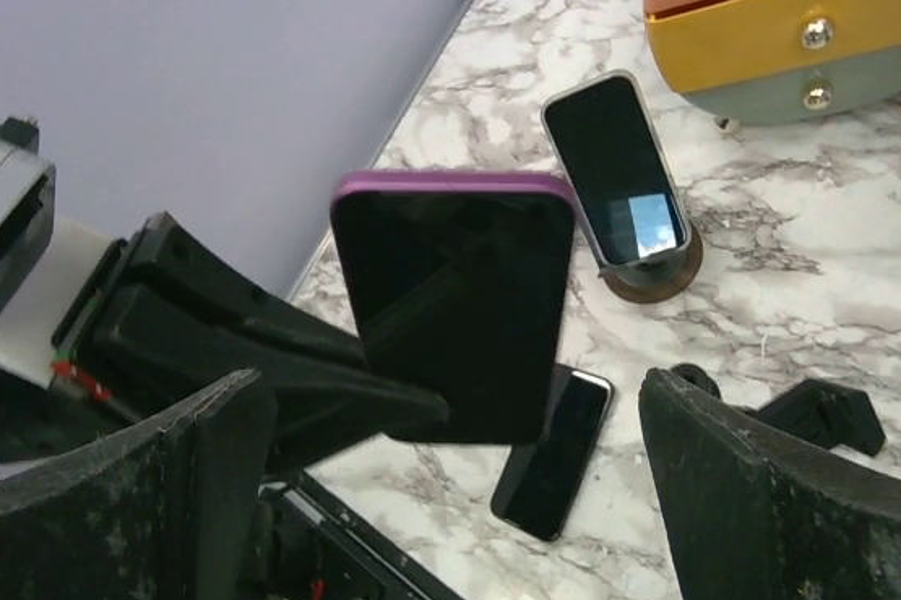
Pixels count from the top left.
Which way should the black phone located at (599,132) be pushed to move it toward the nearest side edge of the photo, right or left?

right

If a crop mistakenly cut the black phone out of the photo, which half was removed, left or right?

right

